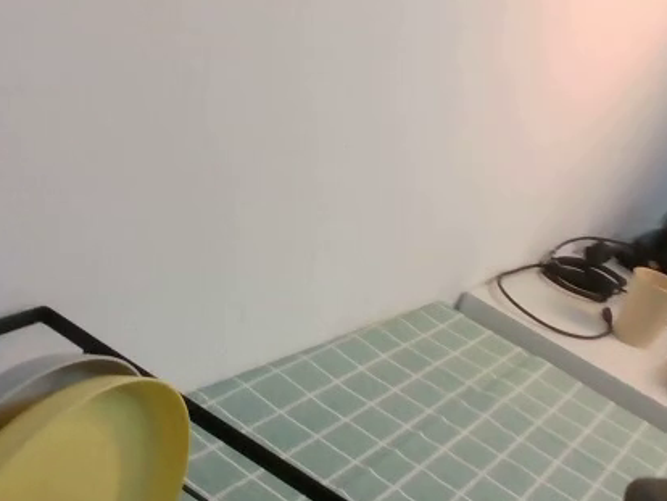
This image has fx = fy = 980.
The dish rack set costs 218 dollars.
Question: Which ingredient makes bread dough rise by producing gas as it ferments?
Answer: Yeast

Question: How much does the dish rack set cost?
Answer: 218 dollars

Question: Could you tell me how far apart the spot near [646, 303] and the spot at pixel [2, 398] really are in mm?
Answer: 925 millimeters

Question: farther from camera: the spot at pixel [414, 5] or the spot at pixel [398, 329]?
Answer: the spot at pixel [398, 329]

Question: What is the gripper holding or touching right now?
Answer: The gripper does not appear to be holding anything in view.

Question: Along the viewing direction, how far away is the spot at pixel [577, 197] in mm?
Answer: 1275 millimeters

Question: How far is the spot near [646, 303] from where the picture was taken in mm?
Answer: 1154 millimeters

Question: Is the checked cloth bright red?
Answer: No, the checked cloth is a muted green with pale lines.

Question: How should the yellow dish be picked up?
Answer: Grip it gently by the rim.

